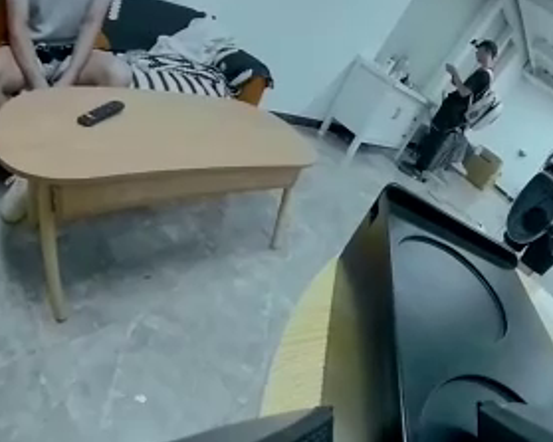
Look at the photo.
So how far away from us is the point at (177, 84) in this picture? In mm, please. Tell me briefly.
In this image, the depth of the point at (177, 84) is roughly 1423 millimetres.
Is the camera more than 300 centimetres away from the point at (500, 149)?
yes
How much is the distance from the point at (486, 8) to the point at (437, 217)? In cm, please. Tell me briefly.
distance from the point at (486, 8) to the point at (437, 217) is roughly 469.7 centimetres
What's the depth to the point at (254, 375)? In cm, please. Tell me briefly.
The camera sees the point at (254, 375) at a depth of 91.5 centimetres.
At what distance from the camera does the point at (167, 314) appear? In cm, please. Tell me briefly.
Looking through the camera, the point at (167, 314) is about 101.3 centimetres away.
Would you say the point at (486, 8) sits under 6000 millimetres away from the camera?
yes
